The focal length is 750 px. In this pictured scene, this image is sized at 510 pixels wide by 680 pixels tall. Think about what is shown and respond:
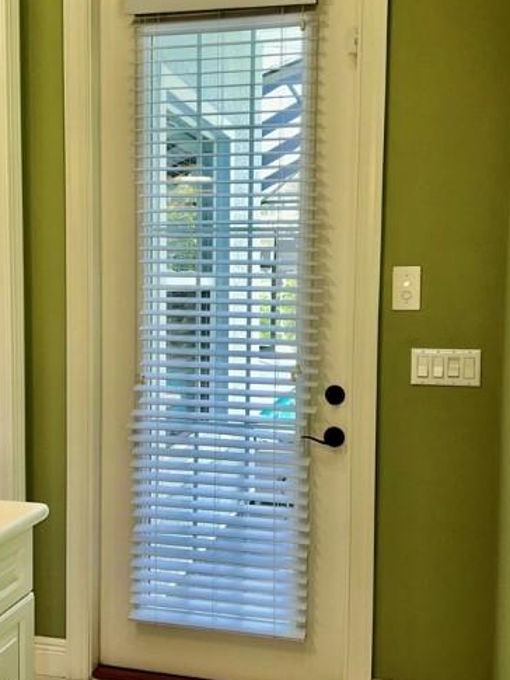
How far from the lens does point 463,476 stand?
221 cm

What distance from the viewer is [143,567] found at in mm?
2420

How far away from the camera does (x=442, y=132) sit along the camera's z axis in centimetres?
215

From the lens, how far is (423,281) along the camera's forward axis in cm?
219

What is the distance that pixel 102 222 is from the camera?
2.43 meters

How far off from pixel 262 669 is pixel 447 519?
78cm

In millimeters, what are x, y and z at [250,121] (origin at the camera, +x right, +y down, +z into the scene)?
(-16, -666, 2278)

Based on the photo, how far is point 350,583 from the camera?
2270 millimetres

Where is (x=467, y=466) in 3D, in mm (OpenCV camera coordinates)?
(618, 368, 2200)

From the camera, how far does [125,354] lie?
2.45 m

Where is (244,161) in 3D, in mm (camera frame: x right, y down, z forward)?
(-33, -545, 2293)

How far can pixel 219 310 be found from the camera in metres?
2.32

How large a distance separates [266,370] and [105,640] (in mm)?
1091

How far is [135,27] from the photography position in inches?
92.3

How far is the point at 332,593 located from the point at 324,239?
1.11m

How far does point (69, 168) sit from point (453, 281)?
4.05 ft

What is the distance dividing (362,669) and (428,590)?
315 mm

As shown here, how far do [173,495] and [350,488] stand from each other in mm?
563
